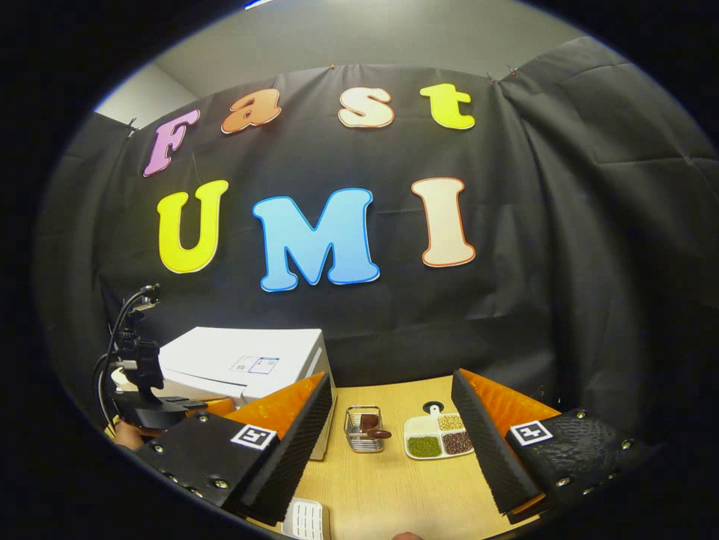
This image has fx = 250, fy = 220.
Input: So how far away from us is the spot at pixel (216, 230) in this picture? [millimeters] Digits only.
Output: 596
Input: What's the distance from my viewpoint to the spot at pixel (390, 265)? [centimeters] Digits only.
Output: 61.4
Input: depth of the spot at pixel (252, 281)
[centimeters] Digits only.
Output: 61.0
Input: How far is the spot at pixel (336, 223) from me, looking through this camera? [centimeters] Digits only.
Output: 60.7
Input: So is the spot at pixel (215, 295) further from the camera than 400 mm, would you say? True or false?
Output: true
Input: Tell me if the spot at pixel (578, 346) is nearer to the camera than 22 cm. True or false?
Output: false
